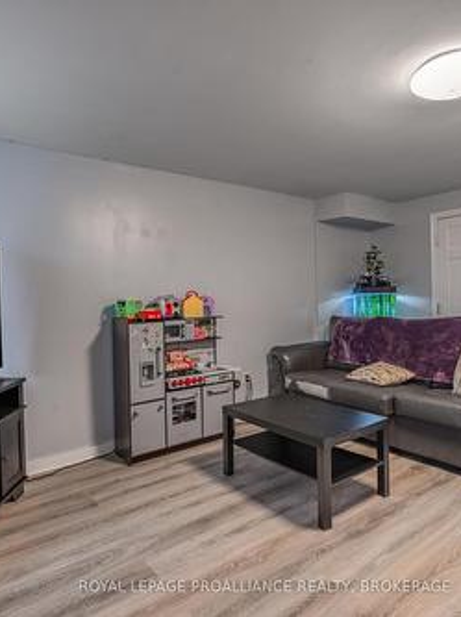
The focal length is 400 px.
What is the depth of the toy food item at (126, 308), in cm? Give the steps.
Edge pixels: (112, 306), (142, 308)
Actual size ≈ 23.1 cm
Apparent size = √((142 - 112)² + (308 - 306)²) = 30 px
Distance = focal length · actual size / apparent size = 400 · 23.1 / 30 = 308.0 cm
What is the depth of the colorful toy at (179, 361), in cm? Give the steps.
Edge pixels: (165, 362), (196, 362)
Actual size ≈ 24.9 cm
Apparent size = 196 - 165 = 31 px
Distance = focal length · actual size / apparent size = 400 · 24.9 / 31 = 321.3 cm
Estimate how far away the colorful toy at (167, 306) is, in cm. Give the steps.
Edge pixels: (149, 304), (180, 304)
Actual size ≈ 25.6 cm
Apparent size = 180 - 149 = 31 px
Distance = focal length · actual size / apparent size = 400 · 25.6 / 31 = 330.3 cm
